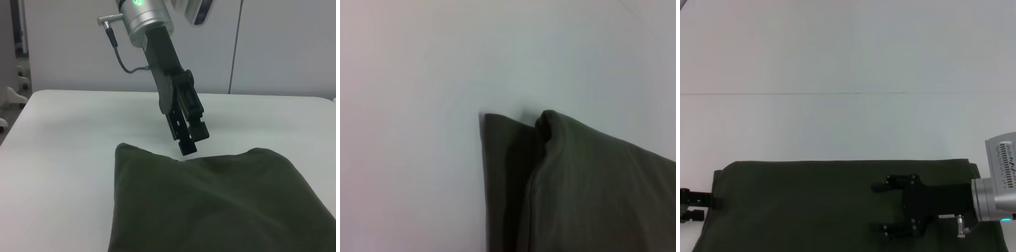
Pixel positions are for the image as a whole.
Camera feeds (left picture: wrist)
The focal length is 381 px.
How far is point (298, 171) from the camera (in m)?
0.478
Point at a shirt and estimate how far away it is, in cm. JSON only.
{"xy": [223, 217], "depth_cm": 37.6}
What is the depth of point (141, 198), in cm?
39.4
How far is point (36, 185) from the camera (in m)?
0.429
